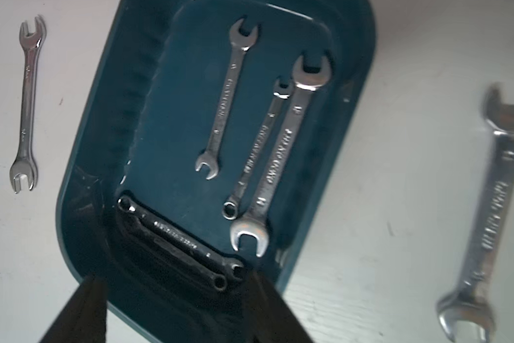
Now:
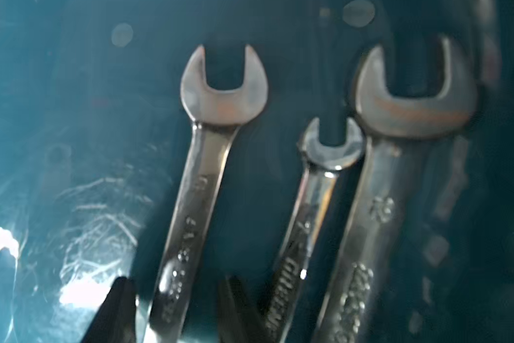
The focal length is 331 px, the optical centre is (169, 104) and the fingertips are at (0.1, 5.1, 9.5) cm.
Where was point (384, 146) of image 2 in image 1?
[300, 89]
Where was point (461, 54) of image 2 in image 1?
[327, 61]
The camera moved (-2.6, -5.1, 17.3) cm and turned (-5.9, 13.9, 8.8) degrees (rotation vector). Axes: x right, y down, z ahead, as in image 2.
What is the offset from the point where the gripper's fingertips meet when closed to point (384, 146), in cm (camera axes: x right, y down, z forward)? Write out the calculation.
Same point in image 1: (300, 89)
Lens distortion: small
Without the rotation = (300, 89) rotated by (5.9, -13.9, -8.8) degrees = (209, 43)
Disparity in x = 209 - 384 = -175 px
Pixels from centre = 209 - 169 = 40 px
Depth = (focal length * move right - pixels from centre * move ahead) / disparity = (331 * (-2.6) - 40 * 17.3) / (-175) = (-860.6 - 692) / (-175) = -1552.6 / (-175) = 8.9 cm
Right of the camera = (x - centre x) * depth / focal length = (384 - 169) * 8.9 / 331 = 5.8 cm
Down from the camera = (y - centre y) * depth / focal length = (146 - 104) * 8.9 / 331 = 1.1 cm
Offset = (right, down, depth) - fingertips = (5.8, 1.1, 8.9) - (0.1, 5.1, 9.5) = (5.7, -4.0, -0.6) cm
Between the fingers? no
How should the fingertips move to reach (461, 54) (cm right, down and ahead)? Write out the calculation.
Same point in image 1: (327, 61)
Lens distortion: small
Without the rotation = (327, 61) rotated by (5.9, -13.9, -8.8) degrees = (229, 14)
Disparity in x = 229 - 461 = -232 px
Pixels from centre = 229 - 169 = 60 px
Depth = (focal length * move right - pixels from centre * move ahead) / disparity = (331 * (-2.6) - 60 * 17.3) / (-232) = (-860.6 - 1038) / (-232) = -1898.6 / (-232) = 8.2 cm
Right of the camera = (x - centre x) * depth / focal length = (461 - 169) * 8.2 / 331 = 7.2 cm
Down from the camera = (y - centre y) * depth / focal length = (54 - 104) * 8.2 / 331 = -1.2 cm
Offset = (right, down, depth) - fingertips = (7.2, -1.2, 8.2) - (0.1, 5.1, 9.5) = (7.1, -6.3, -1.3) cm
Between the fingers? no
